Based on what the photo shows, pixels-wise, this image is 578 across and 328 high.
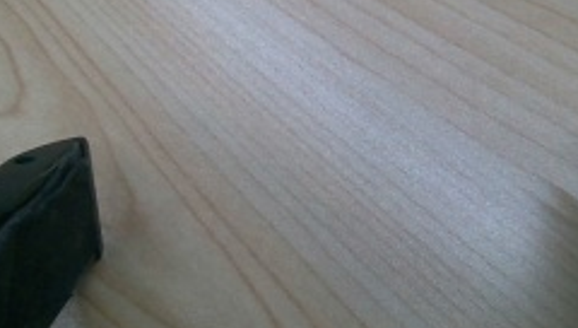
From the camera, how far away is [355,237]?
9.7cm

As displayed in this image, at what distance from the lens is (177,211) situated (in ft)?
0.33

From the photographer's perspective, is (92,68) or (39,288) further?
(92,68)

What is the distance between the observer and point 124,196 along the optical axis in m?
0.10

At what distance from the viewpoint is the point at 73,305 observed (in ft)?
0.31

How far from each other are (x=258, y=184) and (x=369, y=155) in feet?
0.07

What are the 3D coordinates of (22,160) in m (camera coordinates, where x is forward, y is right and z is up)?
(0.074, -0.037, 0.001)

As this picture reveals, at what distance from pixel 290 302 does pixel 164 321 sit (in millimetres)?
21

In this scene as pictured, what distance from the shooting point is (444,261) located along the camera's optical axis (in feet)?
0.31

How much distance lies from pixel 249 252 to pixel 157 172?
24 mm

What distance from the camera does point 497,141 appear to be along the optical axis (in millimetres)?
103

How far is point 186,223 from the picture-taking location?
0.10m

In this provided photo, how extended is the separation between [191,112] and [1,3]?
5.5cm

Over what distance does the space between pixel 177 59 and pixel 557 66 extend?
0.269 feet

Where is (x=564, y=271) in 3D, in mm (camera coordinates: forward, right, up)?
(93, 49, -19)

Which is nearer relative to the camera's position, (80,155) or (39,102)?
(80,155)

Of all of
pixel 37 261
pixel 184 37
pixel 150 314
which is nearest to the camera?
pixel 37 261

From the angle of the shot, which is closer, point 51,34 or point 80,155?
point 80,155

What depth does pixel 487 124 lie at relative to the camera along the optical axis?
0.10 meters

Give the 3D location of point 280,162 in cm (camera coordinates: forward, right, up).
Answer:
(10.3, -0.2, 0.0)

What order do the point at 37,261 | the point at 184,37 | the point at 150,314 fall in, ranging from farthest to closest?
the point at 184,37 > the point at 150,314 > the point at 37,261

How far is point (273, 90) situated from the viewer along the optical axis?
10.9cm

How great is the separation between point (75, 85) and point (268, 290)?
0.06 meters
